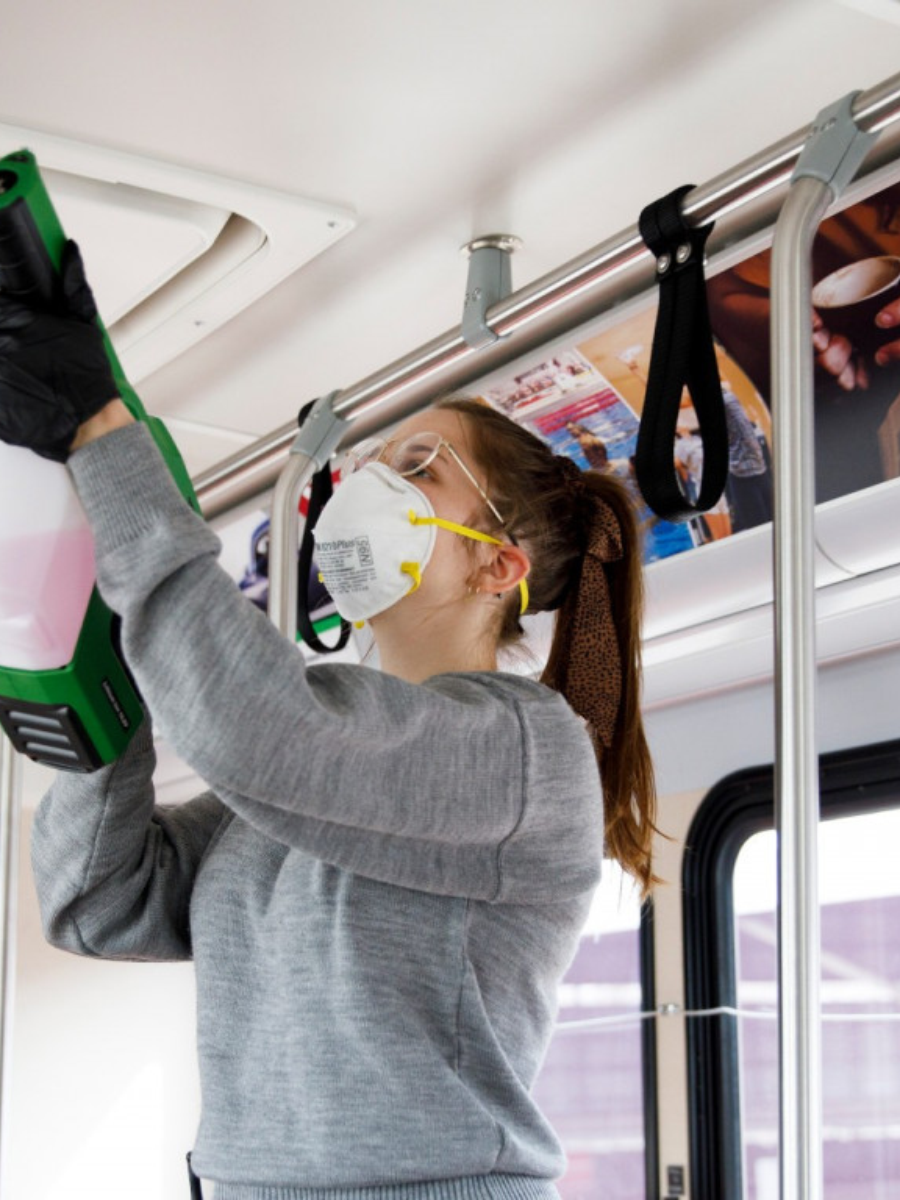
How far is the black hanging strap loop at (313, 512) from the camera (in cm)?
277.9
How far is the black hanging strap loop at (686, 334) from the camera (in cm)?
202.7
